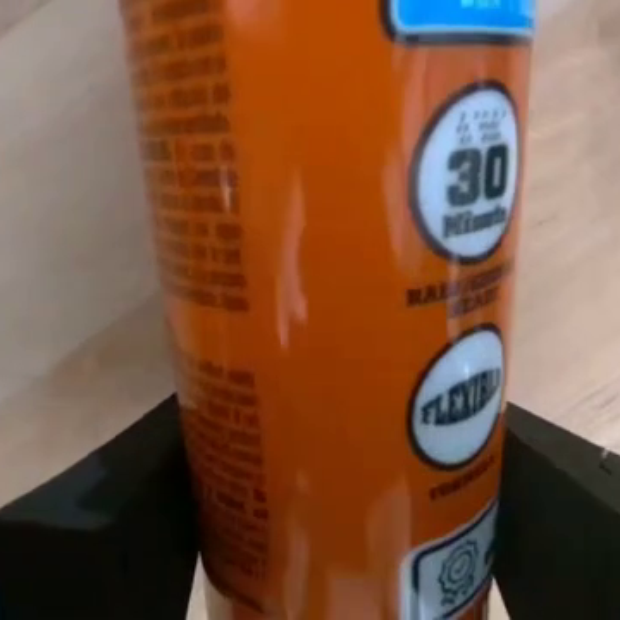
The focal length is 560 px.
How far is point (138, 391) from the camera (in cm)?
10.3
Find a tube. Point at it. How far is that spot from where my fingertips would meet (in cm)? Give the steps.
Where the fingertips would meet: at (336, 412), depth ≈ 11.0 cm
Tube: at (333, 111), depth ≈ 5.7 cm
Ahead = object depth - fingertip depth = 5.7 - 11.0 = -5.3 cm
Right of the fingertips ≈ -0.5 cm
Down from the fingertips ≈ -4.0 cm
Straight-line distance = √(ahead² + right² + down²) = √((-5.3)² + (-0.5)² + (-4.0)²) = 6.7 cm
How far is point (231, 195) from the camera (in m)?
0.06
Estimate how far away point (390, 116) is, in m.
0.06
